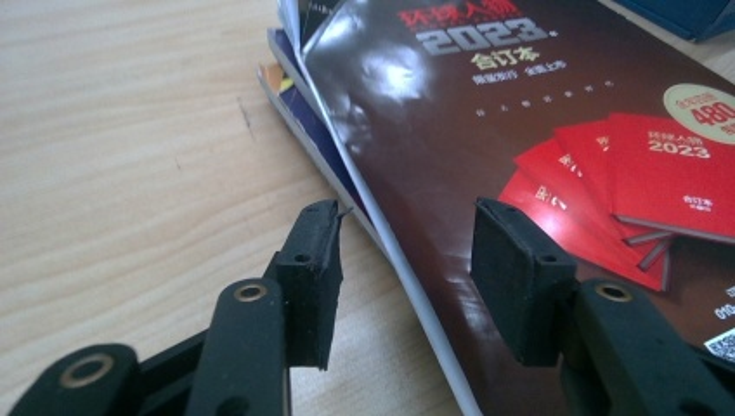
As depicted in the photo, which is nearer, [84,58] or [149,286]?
[149,286]

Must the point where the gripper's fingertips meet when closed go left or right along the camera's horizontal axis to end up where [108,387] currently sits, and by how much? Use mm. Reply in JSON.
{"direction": "left", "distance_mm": 45}

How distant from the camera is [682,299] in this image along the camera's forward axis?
0.124m

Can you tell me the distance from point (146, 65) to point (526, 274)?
27.9 cm

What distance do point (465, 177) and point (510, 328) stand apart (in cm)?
7.9

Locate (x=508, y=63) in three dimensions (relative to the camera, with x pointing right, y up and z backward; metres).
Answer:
(0.075, 0.077, -0.200)

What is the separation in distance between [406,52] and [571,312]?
0.171 meters

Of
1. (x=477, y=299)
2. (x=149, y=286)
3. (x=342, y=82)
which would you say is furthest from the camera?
(x=342, y=82)

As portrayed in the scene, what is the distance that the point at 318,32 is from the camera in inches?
8.22

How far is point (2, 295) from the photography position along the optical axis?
0.157m

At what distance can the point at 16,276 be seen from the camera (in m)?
0.162

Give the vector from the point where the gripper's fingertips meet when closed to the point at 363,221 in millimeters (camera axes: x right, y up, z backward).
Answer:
(-12, 2, -41)

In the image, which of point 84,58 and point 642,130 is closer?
point 642,130

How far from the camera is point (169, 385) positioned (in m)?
0.063

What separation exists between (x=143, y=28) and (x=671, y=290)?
1.154ft

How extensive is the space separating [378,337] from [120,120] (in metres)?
0.196

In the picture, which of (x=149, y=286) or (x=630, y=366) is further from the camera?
(x=149, y=286)

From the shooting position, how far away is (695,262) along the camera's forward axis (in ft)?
0.433

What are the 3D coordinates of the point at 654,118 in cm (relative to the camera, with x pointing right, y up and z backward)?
(13.5, 4.2, -17.6)

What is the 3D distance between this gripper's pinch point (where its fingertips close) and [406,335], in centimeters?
5.8

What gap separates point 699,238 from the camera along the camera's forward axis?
0.138 meters

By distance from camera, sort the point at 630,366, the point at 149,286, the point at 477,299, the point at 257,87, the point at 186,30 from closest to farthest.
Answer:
the point at 630,366
the point at 477,299
the point at 149,286
the point at 257,87
the point at 186,30

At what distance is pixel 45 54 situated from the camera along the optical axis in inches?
10.11

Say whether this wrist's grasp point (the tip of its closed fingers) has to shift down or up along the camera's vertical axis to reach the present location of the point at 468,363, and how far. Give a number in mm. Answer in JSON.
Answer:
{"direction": "down", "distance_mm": 30}

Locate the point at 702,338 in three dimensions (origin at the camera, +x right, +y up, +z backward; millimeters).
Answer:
(95, -37, -106)

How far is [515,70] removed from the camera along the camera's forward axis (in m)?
0.196
